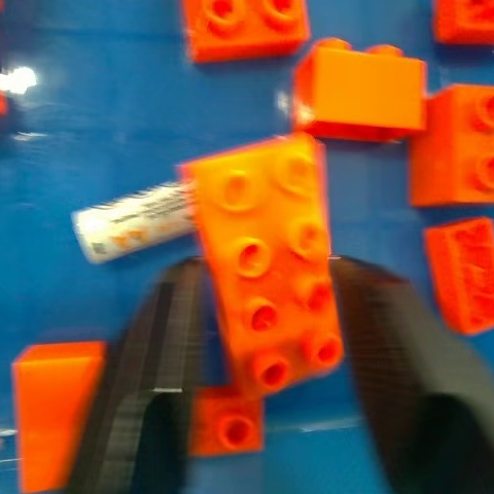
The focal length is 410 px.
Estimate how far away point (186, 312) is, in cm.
7.6
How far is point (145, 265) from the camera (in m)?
0.13
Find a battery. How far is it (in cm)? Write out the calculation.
Pixel: (136, 221)
Opposite edges: (126, 195), (144, 247)
Apparent size = √((144 - 126)² + (247 - 195)²) = 55 px
Physical size ≈ 1.6 cm
Depth = focal length · physical size / apparent size = 410 · 1.6 / 55 = 11.9 cm
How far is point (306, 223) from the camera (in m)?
0.10
